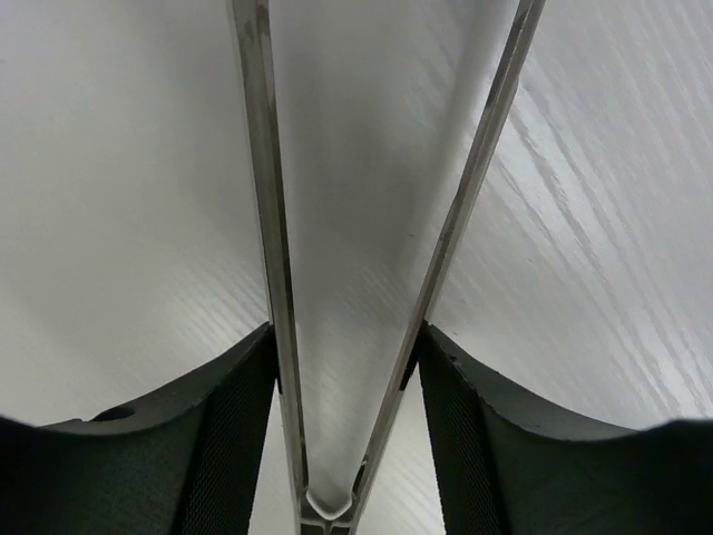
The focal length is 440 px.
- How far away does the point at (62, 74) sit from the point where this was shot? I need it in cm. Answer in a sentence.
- Looking through the camera, the point at (62, 74) is about 12.6 cm away.
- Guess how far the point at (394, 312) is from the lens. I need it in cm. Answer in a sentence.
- In this image, the depth of the point at (394, 312) is roughly 15.0 cm.
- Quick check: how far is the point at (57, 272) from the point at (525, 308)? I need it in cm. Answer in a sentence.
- Going straight from the point at (57, 272) to the point at (525, 308) covers 16.3 cm.
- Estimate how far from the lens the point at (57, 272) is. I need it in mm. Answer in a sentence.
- The distance from the camera to the point at (57, 272) is 152 mm.
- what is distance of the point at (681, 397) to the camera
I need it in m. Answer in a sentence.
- The range from the camera to the point at (681, 397) is 0.156 m.
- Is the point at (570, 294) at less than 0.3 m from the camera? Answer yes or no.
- Yes
